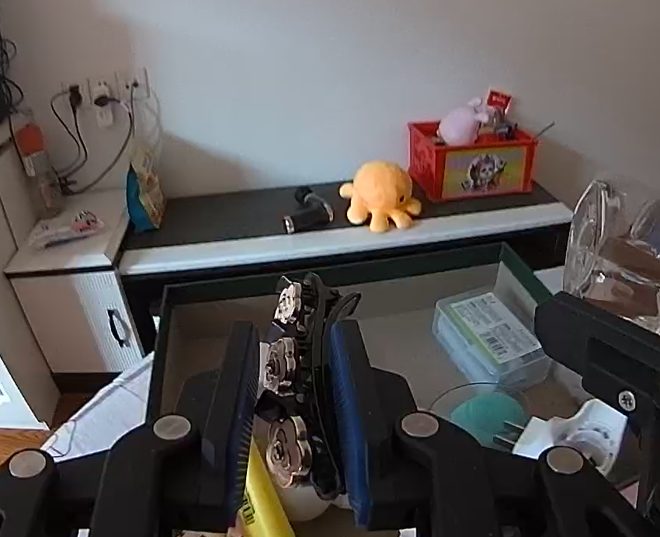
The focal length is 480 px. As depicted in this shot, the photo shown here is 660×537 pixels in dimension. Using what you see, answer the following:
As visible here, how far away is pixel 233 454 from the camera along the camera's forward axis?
0.260 ft

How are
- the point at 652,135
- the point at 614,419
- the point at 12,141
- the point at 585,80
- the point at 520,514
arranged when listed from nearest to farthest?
the point at 520,514 → the point at 614,419 → the point at 12,141 → the point at 585,80 → the point at 652,135

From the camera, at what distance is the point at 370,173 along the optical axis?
1138 mm

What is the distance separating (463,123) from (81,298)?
108.2cm

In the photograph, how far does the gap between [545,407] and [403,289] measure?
0.150 m

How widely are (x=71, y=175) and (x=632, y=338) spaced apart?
1414 millimetres

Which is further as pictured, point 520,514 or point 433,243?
point 433,243

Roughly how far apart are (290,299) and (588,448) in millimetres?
187

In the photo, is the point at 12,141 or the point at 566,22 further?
the point at 566,22

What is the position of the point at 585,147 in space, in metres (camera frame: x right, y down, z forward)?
(0.936, -0.407, 1.515)

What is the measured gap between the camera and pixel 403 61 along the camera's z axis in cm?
125.6

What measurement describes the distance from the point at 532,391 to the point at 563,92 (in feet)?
4.636

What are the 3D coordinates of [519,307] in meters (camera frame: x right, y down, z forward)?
(0.151, 0.034, 0.361)

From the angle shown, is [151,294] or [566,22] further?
[566,22]

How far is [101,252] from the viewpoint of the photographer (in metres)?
1.013

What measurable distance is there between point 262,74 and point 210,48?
0.157 m

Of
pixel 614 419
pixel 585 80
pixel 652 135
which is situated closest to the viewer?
pixel 614 419

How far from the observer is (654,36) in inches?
52.40

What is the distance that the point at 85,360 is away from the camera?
1.153m

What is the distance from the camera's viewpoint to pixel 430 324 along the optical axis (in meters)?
0.387

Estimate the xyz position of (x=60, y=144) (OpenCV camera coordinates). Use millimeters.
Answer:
(-762, -338, 1166)

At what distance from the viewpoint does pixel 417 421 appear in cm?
8.4

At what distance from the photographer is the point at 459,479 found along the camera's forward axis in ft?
0.229
